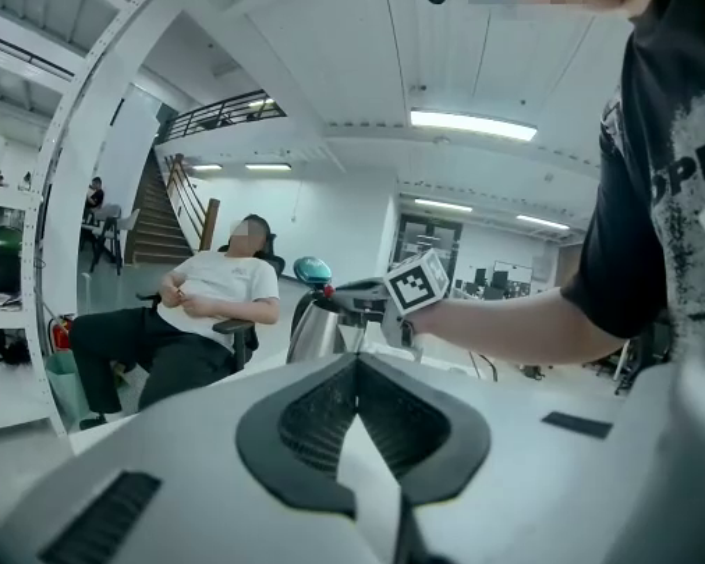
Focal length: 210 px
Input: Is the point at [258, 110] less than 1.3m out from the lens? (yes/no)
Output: No.
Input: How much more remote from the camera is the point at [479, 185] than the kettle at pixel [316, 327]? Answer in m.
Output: 3.03m.
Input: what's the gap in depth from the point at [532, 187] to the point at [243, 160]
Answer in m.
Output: 1.62m.
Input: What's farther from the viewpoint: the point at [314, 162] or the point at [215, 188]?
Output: The point at [215, 188].
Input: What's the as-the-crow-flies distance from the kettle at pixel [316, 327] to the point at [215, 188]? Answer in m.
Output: 6.21m.
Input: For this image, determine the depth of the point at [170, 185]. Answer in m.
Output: 3.64m.
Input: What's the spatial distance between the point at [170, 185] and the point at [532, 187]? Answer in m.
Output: 7.52m.
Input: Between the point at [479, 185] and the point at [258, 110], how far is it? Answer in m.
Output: 4.63m.
